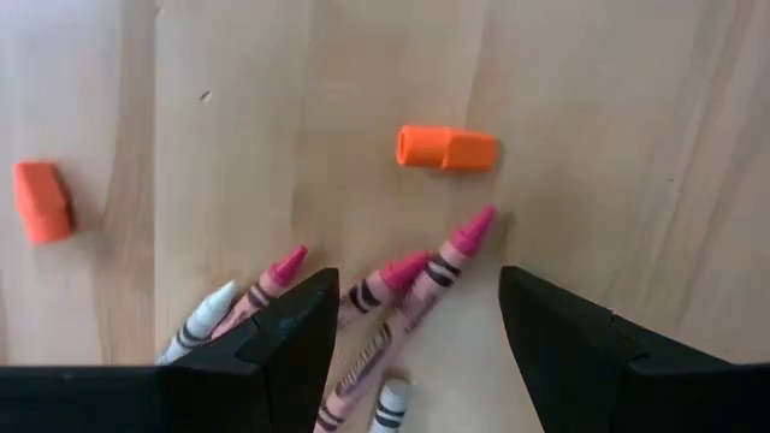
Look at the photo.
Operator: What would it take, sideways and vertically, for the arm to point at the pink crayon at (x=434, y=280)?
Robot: Right 0.3 cm, then up 0.2 cm.
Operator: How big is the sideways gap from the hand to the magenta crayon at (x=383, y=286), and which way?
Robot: Left 1.1 cm.
